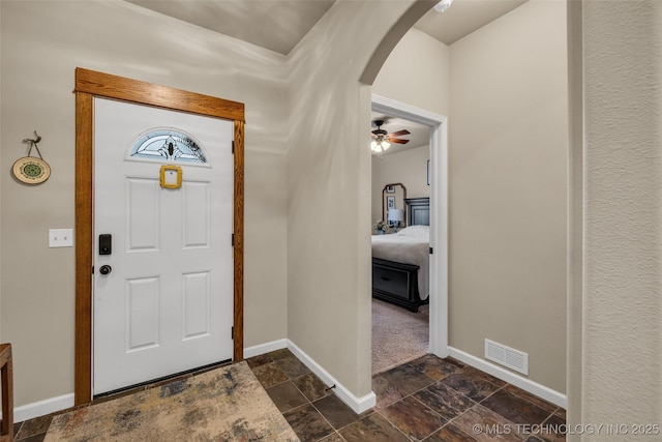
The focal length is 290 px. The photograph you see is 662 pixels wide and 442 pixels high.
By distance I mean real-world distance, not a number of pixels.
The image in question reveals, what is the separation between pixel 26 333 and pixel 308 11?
9.44ft

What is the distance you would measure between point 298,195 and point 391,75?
4.06 feet

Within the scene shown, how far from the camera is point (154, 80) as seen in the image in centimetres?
215

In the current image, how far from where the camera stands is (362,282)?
71.6 inches

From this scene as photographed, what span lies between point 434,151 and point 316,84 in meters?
1.17

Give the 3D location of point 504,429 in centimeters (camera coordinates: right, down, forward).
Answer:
(100, 120, 165)

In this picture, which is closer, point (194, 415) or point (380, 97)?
point (194, 415)

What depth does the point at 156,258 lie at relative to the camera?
7.07ft

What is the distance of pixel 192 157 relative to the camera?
2289 mm

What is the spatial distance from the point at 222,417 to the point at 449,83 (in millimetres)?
3082

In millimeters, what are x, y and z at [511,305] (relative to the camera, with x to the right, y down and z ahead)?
(1350, 634, 2137)

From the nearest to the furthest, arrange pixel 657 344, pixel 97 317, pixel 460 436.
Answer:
pixel 657 344 → pixel 460 436 → pixel 97 317

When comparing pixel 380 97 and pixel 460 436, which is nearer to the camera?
pixel 460 436

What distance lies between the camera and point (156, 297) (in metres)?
2.16

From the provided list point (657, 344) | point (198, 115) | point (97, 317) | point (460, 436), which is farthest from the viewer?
point (198, 115)

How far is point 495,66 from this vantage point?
2213 millimetres

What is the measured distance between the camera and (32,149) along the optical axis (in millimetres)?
1778

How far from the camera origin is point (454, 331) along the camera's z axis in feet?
8.22

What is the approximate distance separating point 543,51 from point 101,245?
10.8ft

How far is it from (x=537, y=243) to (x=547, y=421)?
1.09 meters

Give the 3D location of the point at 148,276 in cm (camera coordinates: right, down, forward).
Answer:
(-136, 42, 213)

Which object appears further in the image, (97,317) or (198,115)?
(198,115)

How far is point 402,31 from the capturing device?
1583 mm
